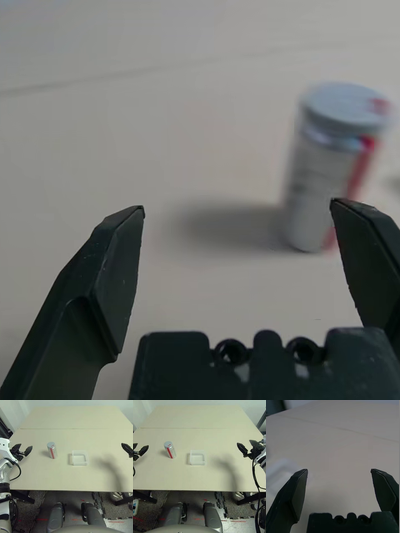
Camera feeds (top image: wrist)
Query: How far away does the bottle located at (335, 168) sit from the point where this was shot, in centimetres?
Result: 18.6 centimetres
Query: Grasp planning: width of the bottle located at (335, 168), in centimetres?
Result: 4.5 centimetres
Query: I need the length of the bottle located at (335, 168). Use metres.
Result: 0.115 metres
